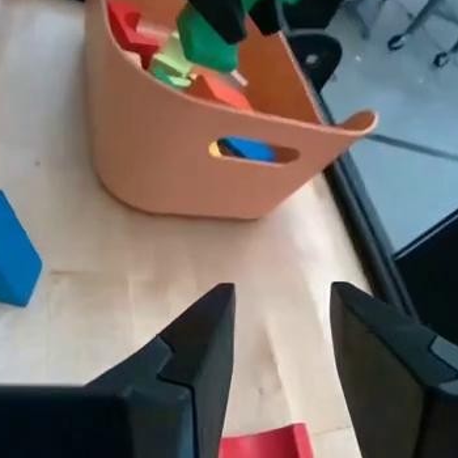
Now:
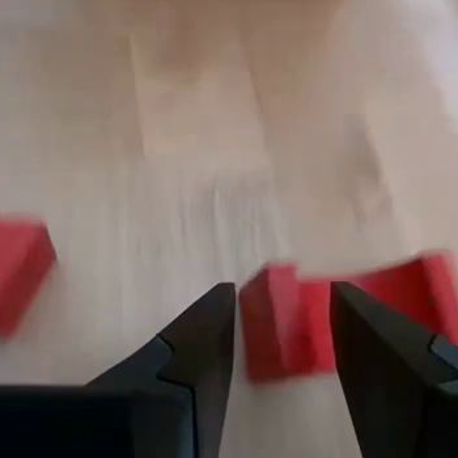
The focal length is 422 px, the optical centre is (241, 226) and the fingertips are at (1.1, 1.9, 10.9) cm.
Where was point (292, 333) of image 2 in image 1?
out of view
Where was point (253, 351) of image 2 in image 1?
out of view
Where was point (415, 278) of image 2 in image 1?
[289, 439]
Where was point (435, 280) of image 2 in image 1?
[298, 443]
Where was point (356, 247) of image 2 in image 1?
[258, 415]
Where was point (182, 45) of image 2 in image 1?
[158, 274]
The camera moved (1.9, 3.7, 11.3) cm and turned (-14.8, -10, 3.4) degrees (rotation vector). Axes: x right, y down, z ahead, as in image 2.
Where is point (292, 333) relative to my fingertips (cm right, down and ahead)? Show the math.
In image 1: out of view, so can't triangulate
Depth by eye: about 10.9 cm
Right of the camera = (x - centre x) * depth / focal length = (292 - 241) * 10.9 / 422 = 1.3 cm
Down from the camera = (y - centre y) * depth / focal length = (333 - 226) * 10.9 / 422 = 2.8 cm
From the fingertips = (right, down, depth) - fingertips = (1.3, 2.8, 10.9) - (1.1, 1.9, 10.9) = (0.2, 0.9, 0.0) cm
If I closed now, would that point be between the fingertips? yes
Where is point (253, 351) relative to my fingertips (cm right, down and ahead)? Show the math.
In image 1: out of view, so can't triangulate
Depth by eye: about 12.2 cm
Right of the camera = (x - centre x) * depth / focal length = (253 - 241) * 12.2 / 422 = 0.3 cm
Down from the camera = (y - centre y) * depth / focal length = (351 - 226) * 12.2 / 422 = 3.6 cm
From the fingertips = (right, down, depth) - fingertips = (0.3, 3.6, 12.2) - (1.1, 1.9, 10.9) = (-0.8, 1.7, 1.3) cm
If I closed now, would that point be between the fingertips? no
